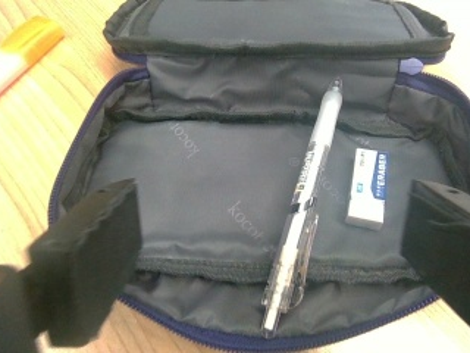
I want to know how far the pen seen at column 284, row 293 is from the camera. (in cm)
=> 13.8 centimetres.
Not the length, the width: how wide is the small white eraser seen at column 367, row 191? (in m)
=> Best guess: 0.017 metres.
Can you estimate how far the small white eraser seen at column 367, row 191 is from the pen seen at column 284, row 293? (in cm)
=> Close to 6.9 centimetres.
